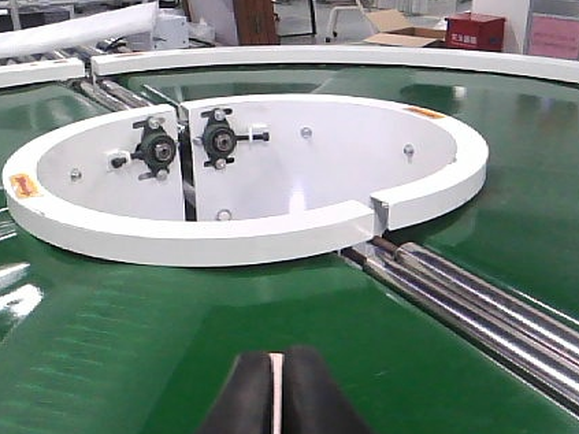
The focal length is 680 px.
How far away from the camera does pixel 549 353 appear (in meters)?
0.536

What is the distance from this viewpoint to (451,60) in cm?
159.0

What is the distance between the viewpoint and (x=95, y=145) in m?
1.024

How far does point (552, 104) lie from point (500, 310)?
2.595 ft

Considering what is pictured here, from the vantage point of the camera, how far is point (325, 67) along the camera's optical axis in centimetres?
167.1

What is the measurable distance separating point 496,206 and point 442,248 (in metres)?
0.142

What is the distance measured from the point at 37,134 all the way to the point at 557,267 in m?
0.846

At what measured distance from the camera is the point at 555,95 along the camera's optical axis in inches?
52.66

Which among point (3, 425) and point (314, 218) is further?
point (314, 218)

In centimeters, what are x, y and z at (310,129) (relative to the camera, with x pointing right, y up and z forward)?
(3.6, 15.3, 118.4)

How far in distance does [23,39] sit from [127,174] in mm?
1041

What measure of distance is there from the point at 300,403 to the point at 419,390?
41.7cm

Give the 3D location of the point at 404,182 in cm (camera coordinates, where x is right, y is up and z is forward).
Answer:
(18.3, 5.4, 108.4)

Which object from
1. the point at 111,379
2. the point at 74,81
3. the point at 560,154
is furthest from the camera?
the point at 74,81

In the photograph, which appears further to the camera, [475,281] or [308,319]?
[475,281]

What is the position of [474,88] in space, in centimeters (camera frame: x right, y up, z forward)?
(38.0, 26.5, 141.6)

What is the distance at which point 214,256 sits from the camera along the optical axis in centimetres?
66.0

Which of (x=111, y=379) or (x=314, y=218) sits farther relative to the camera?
(x=314, y=218)

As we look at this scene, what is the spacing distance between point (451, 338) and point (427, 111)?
59.1 centimetres

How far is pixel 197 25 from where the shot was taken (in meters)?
2.259

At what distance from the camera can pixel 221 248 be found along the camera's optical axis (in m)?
0.658

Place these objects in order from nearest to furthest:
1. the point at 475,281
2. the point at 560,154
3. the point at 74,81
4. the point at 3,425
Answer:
the point at 3,425 < the point at 475,281 < the point at 560,154 < the point at 74,81

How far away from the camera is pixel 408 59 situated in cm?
164.5
